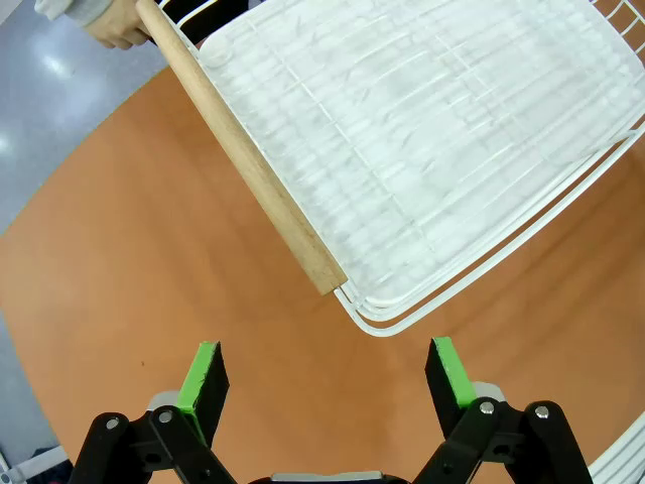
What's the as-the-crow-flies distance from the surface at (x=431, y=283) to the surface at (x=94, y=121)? A straight line from the surface at (x=431, y=283) to the surface at (x=94, y=121) would be 154.7 centimetres long.
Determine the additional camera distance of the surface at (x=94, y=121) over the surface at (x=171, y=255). The depth of the surface at (x=94, y=121) exceeds that of the surface at (x=171, y=255) by 95.4 centimetres.
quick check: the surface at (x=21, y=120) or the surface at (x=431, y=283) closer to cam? Of the surface at (x=21, y=120) and the surface at (x=431, y=283), the lower depth value goes to the surface at (x=431, y=283).
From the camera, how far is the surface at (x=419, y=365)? In camera coordinates, the surface at (x=419, y=365) has a depth of 27.9 centimetres.
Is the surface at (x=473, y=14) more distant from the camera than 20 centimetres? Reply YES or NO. YES
